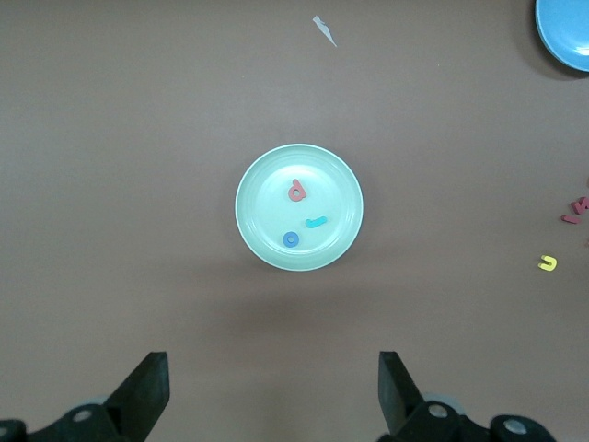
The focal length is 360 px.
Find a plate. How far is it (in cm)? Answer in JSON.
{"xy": [299, 204], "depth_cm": 57.0}
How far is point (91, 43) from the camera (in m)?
0.536
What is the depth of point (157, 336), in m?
0.600
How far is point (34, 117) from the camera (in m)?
0.549
